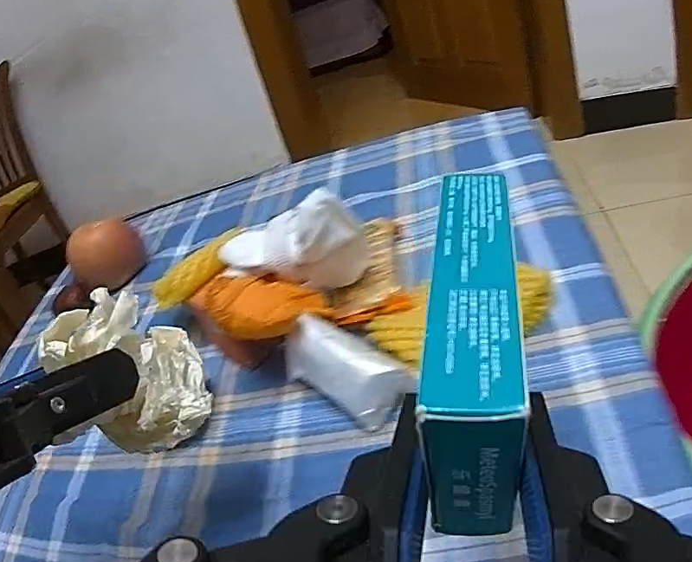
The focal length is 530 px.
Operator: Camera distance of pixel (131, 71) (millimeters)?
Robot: 1640 millimeters.
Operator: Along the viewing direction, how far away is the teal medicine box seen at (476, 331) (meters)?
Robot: 0.101 meters.
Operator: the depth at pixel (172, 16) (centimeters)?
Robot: 152.4 centimeters.
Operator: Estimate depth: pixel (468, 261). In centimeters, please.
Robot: 11.8 centimeters.
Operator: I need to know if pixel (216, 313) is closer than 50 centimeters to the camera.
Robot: Yes.
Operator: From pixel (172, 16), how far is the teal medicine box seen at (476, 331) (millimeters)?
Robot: 1772 millimeters.
